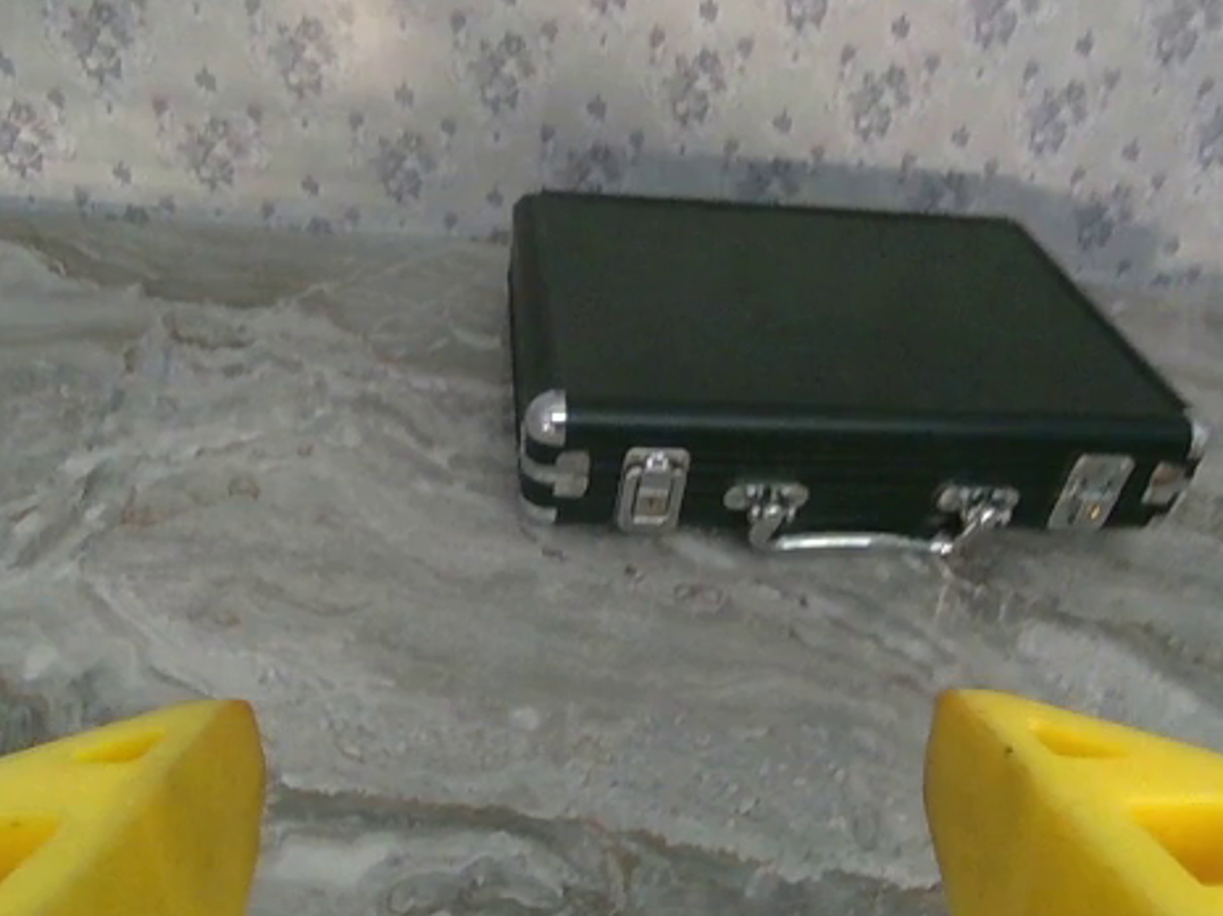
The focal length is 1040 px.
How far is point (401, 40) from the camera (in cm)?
59.8
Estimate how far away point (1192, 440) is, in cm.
43.9
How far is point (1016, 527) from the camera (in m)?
0.460
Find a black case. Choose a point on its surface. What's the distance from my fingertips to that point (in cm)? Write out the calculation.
Where the fingertips would meet: at (590, 753), depth ≈ 9.3 cm
Black case: at (827, 351), depth ≈ 46.2 cm
Ahead = object depth − fingertip depth = 46.2 − 9.3 = 36.9 cm
Right of the fingertips ≈ 11.1 cm
Down from the fingertips ≈ -4.1 cm
Total distance = √(ahead² + right² + down²) = √(36.9² + 11.1² + (-4.1)²) = 38.8 cm
